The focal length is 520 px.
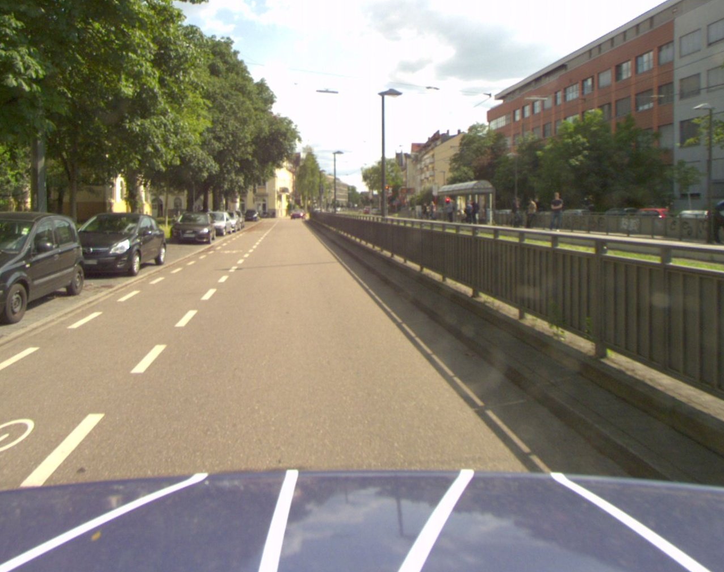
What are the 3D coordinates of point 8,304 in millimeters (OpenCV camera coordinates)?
(-4784, 271, 6491)

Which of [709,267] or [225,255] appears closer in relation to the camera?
[709,267]

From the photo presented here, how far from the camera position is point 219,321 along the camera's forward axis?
7.61 metres

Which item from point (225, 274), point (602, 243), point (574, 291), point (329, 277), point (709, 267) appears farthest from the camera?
point (602, 243)

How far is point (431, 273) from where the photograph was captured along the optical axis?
939 cm

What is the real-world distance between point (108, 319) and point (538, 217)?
27031 mm

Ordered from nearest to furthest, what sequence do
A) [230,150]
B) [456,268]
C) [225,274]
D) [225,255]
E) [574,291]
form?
[574,291] → [456,268] → [225,274] → [225,255] → [230,150]

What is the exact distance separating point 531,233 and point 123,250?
20146 millimetres

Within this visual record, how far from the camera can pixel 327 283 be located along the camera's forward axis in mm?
11165

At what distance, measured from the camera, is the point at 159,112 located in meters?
17.4

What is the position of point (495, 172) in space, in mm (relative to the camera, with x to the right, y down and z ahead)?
(16376, -14649, 67185)

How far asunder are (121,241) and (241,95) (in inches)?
1090

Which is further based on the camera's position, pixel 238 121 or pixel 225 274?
pixel 238 121

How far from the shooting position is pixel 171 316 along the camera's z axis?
8028 mm

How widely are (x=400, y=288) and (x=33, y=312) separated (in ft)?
20.7

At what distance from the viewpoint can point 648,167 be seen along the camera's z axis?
4792 cm

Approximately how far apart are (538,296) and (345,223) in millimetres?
18380

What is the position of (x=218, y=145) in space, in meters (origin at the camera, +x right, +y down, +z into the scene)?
(-9.27, -8.90, 31.22)

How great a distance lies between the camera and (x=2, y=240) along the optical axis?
7872 mm

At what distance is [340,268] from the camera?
1366 centimetres

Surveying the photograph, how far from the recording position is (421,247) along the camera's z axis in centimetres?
996

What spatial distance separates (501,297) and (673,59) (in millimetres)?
61497
